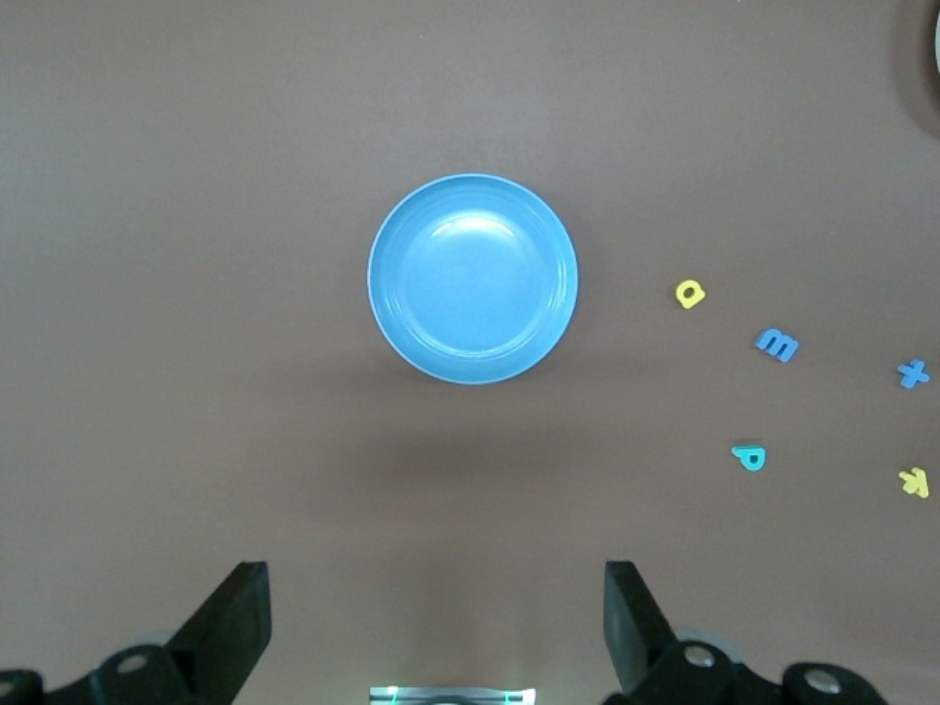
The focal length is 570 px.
[request] I'm about to grab the blue plate. How wide is it in cm? Roughly is fine. Number only.
[reply] 20
[request] Tell me how far into the scene the blue plate sits, measured from the camera. Use cm. Roughly is fine. Number only.
[reply] 55
